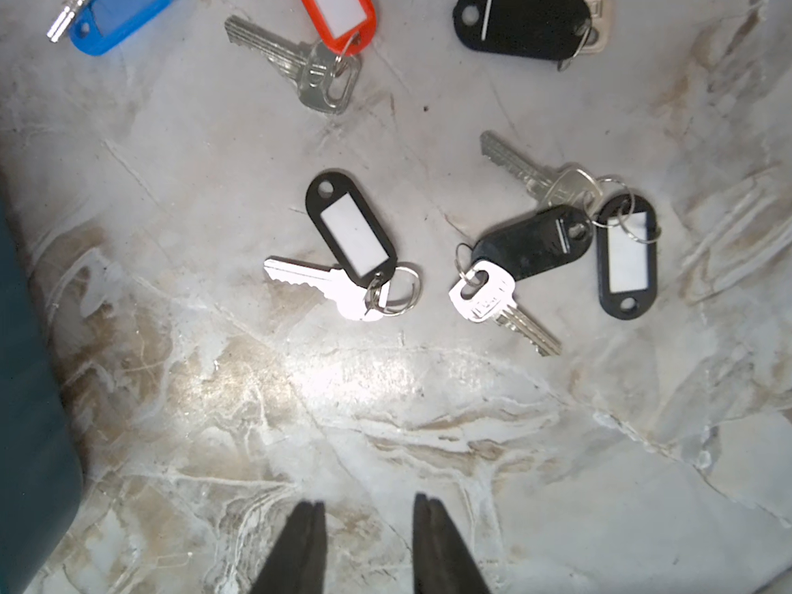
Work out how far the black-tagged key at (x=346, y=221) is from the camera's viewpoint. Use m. 0.184
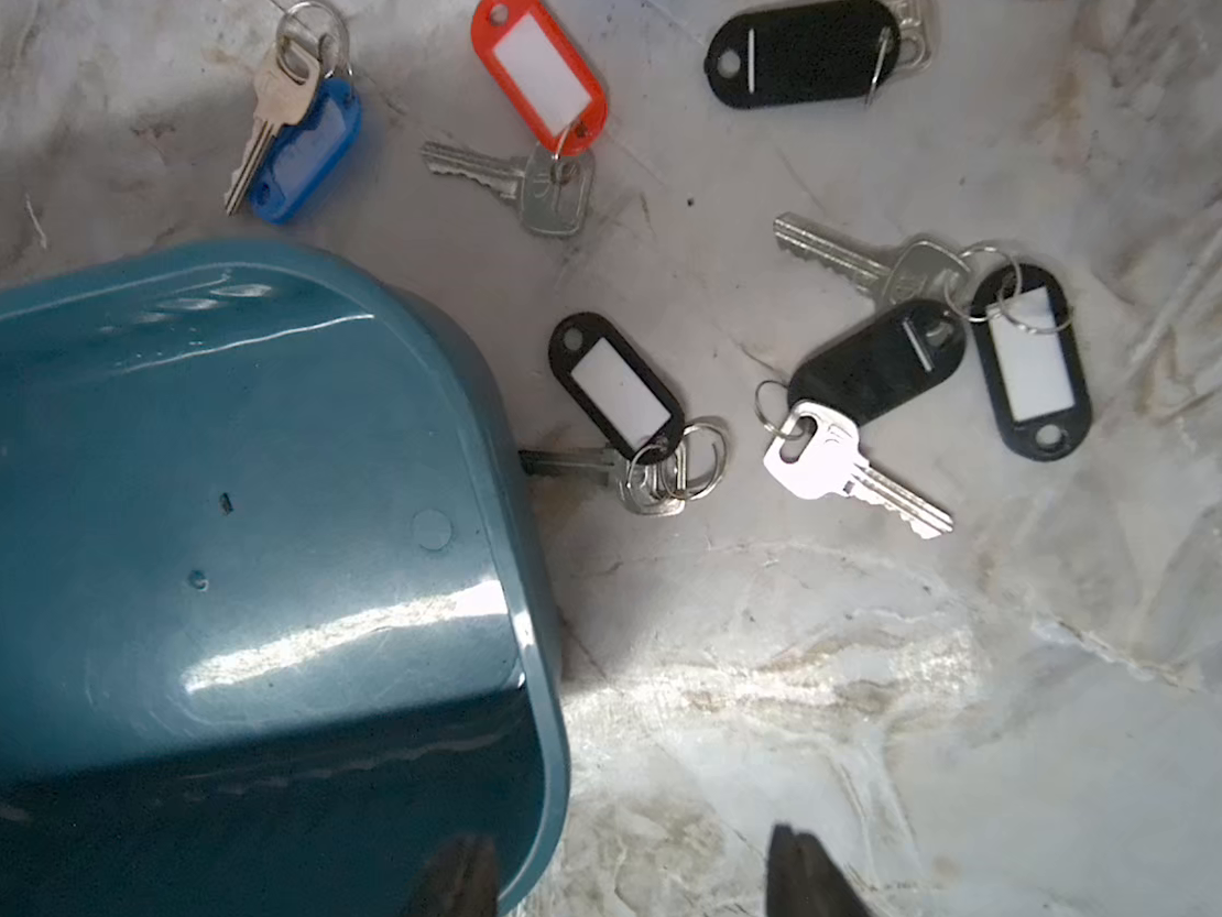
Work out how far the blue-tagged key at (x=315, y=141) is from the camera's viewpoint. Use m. 0.221
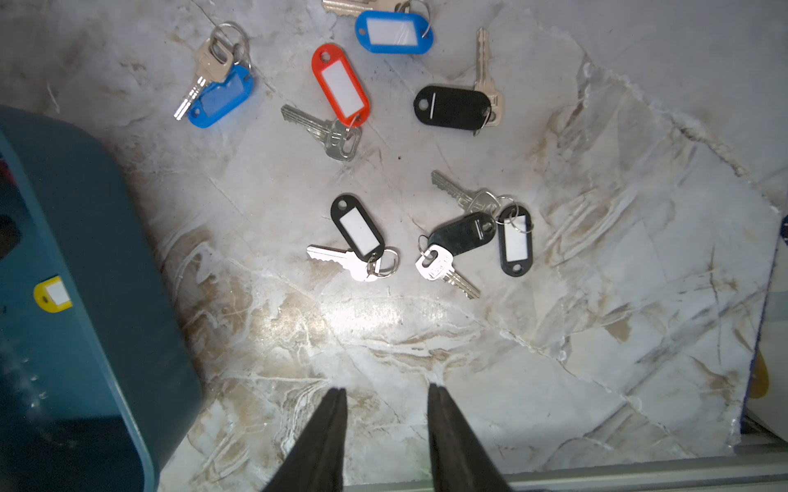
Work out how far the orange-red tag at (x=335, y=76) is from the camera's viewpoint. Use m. 0.171
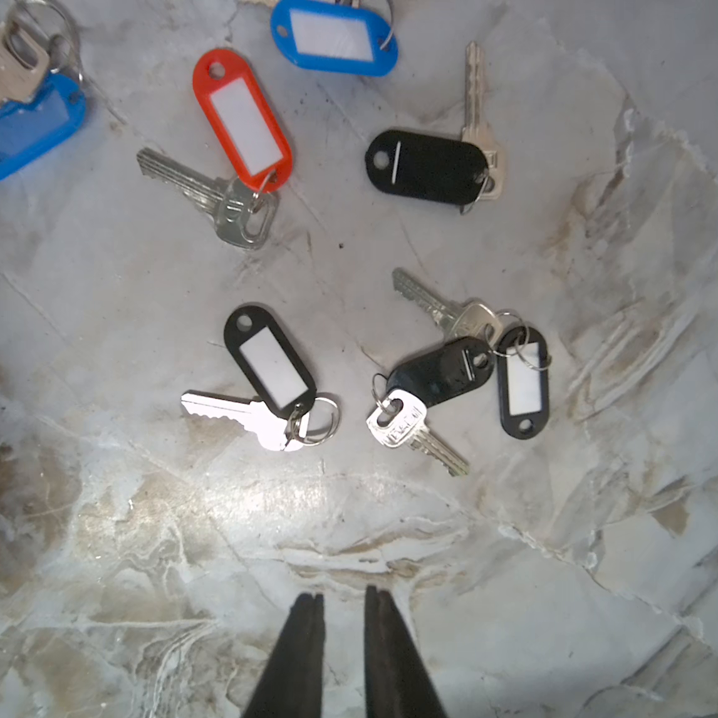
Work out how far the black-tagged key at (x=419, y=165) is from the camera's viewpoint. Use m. 0.164
